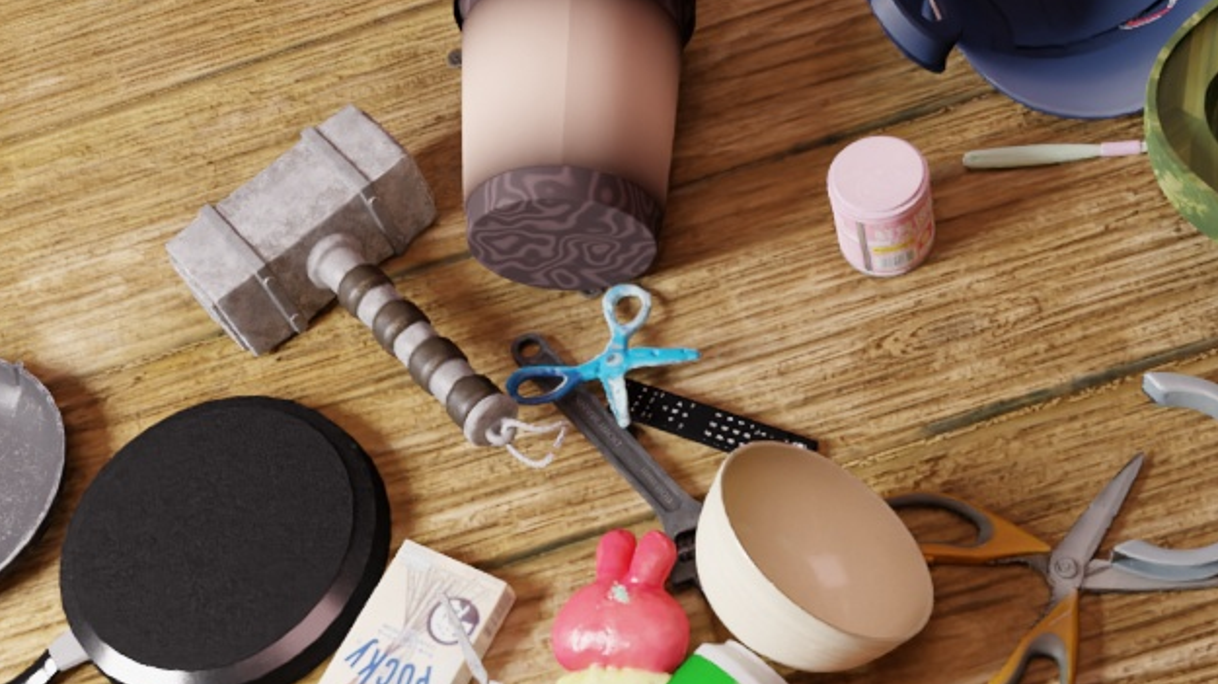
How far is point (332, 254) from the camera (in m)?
1.178
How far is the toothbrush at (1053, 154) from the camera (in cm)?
123.3
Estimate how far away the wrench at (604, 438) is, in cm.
117.5
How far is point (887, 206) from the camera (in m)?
1.167
